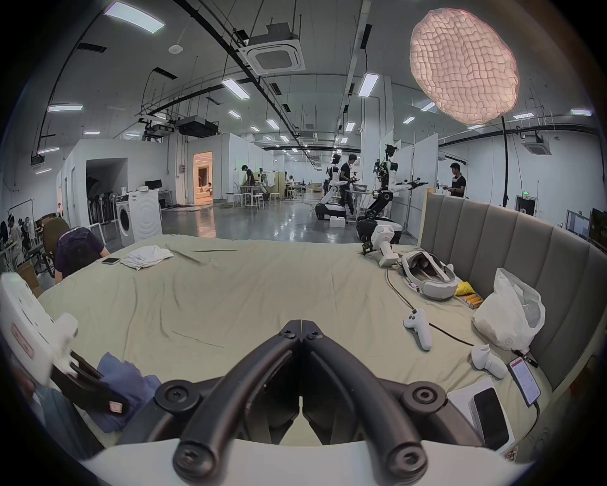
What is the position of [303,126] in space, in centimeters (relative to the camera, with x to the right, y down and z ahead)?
(1.0, -489.0, 653.8)

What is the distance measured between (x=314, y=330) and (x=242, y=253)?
0.816 metres

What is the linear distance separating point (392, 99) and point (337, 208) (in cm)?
500.0

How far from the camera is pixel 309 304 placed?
1.654 feet

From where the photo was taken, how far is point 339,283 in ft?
2.035

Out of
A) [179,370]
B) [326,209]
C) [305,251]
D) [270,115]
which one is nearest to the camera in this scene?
[179,370]

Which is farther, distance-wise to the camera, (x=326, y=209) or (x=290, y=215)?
(x=290, y=215)

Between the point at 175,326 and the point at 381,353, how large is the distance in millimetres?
506

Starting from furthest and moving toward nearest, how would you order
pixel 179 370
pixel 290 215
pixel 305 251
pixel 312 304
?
pixel 290 215
pixel 305 251
pixel 312 304
pixel 179 370

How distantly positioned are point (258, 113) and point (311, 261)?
24.832 feet

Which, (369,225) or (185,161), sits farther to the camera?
(185,161)

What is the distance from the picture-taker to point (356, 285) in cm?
61.0

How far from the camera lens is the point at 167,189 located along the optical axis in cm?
577.6

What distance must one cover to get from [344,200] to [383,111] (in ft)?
12.465

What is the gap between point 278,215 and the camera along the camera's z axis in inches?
176.29

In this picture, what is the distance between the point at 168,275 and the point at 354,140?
24.221ft

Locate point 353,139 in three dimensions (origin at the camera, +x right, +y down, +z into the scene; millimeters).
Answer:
(1968, -4082, 6119)

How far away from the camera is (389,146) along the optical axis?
2.260 m

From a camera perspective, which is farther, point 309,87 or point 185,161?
point 185,161

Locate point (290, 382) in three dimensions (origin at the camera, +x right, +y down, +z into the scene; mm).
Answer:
(-7, 72, 75)

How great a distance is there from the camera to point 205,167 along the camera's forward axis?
6423 millimetres

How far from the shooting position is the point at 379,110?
458.9cm

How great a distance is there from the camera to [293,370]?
78 mm
